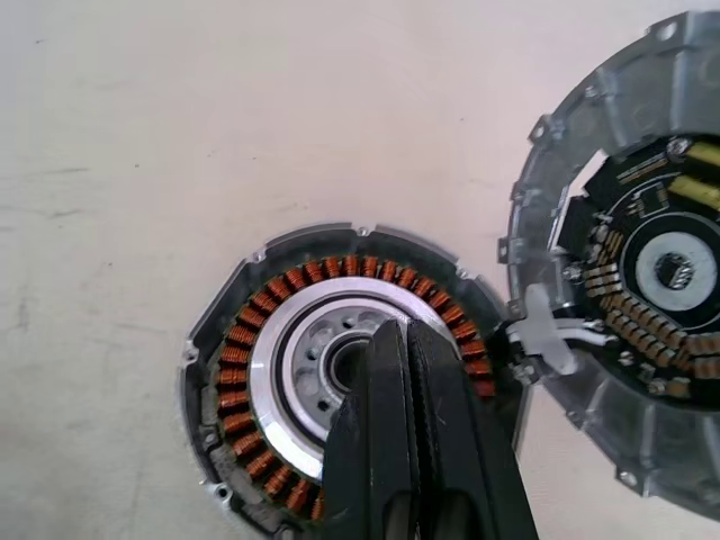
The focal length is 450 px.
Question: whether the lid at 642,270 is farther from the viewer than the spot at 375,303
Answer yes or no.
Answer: No

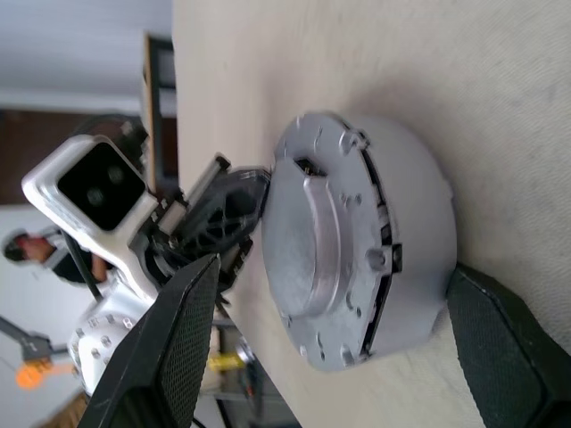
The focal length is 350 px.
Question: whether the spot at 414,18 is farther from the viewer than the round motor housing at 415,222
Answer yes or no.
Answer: Yes

